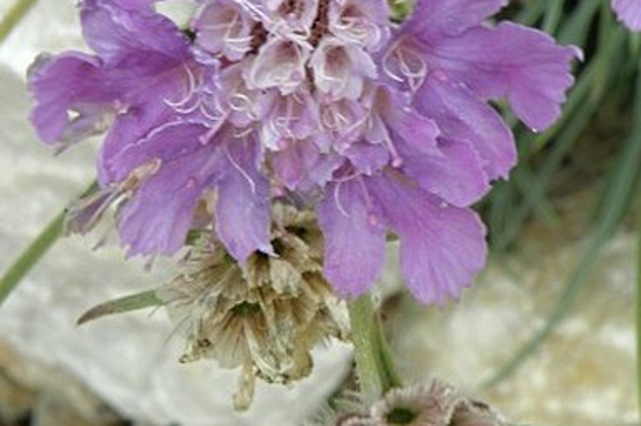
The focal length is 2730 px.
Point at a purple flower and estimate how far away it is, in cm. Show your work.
Position in the image: (300, 69)
Opposite edges: (85, 24), (555, 118)
Size in the image = sqrt((555 - 85)^2 + (118 - 24)^2) = 479 px
Actual size: about 3.5 cm
Depth = focal length * actual size / size in the image = 2730 * 3.5 / 479 = 19.9 cm
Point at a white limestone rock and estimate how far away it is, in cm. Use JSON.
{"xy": [4, 102], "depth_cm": 28.5}
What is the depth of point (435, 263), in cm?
20.5
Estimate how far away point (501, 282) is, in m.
0.302
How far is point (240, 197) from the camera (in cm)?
20.2
